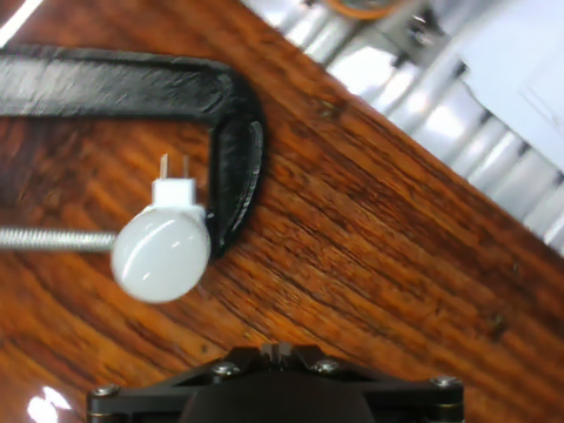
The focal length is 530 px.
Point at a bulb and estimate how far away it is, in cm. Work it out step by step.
Position in the image: (161, 246)
Opposite edges: (112, 256), (208, 256)
Size in the image = 208 - 112 = 96 px
True size ≈ 5.1 cm
Distance = focal length * true size / size in the image = 530 * 5.1 / 96 = 28.2 cm
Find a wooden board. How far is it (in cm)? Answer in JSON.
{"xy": [381, 268], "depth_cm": 40.7}
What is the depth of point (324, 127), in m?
0.394
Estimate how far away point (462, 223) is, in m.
0.411
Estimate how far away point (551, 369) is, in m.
0.429
